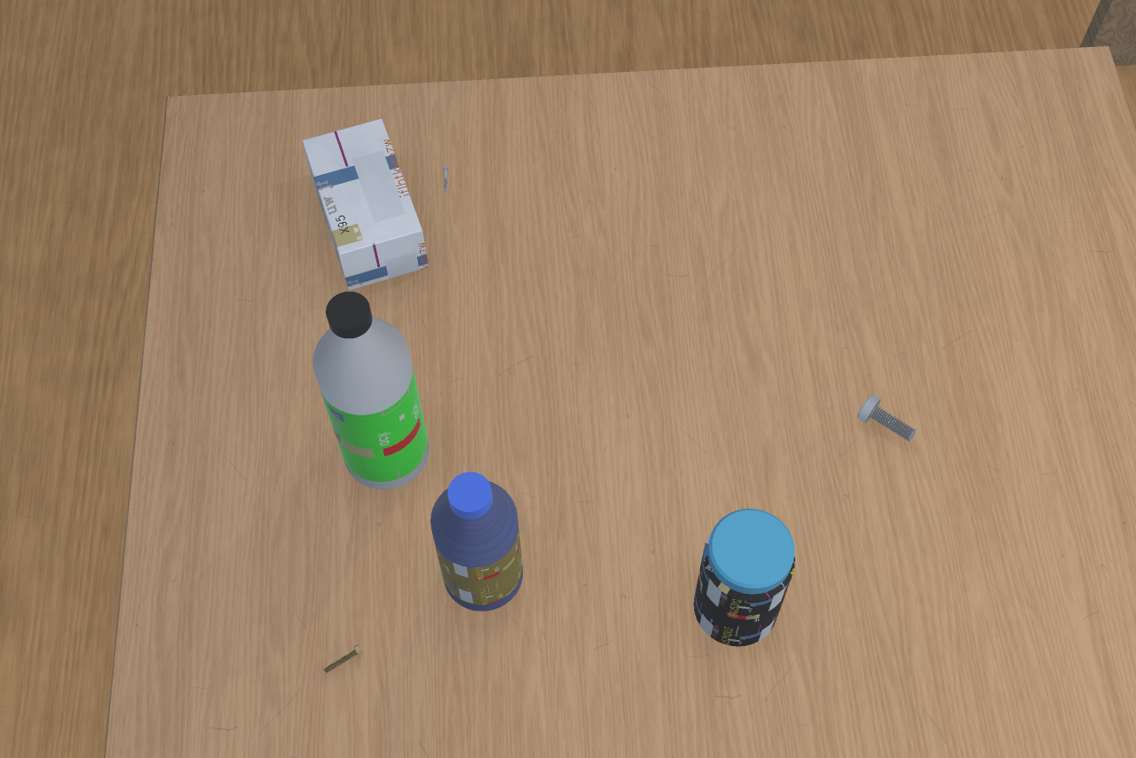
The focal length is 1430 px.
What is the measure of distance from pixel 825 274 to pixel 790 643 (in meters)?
0.335

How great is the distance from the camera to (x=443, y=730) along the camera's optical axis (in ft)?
3.443

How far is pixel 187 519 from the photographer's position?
1.132 metres

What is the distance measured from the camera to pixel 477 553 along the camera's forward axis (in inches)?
39.25

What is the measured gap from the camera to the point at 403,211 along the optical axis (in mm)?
1204

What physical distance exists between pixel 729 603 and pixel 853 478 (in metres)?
0.201

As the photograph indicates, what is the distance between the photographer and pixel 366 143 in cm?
124.0

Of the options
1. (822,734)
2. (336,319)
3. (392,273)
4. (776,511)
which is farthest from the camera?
(392,273)

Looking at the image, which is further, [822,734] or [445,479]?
[445,479]

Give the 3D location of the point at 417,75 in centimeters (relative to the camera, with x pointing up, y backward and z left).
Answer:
(53.2, -249.7, 26.3)

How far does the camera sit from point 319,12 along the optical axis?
256.9cm

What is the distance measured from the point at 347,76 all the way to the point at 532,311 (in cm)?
140.4

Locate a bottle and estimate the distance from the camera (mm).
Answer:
(477, 542), 992 mm

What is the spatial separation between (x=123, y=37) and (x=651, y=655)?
6.189ft

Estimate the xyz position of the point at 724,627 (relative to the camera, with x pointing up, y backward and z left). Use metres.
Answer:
(-0.182, -1.043, -0.115)

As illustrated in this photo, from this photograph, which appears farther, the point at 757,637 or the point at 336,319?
the point at 757,637

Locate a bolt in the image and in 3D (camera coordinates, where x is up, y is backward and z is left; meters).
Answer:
[884,418], at (-0.032, -1.153, -0.256)

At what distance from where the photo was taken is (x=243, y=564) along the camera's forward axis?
3.652ft

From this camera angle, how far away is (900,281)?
1.234m
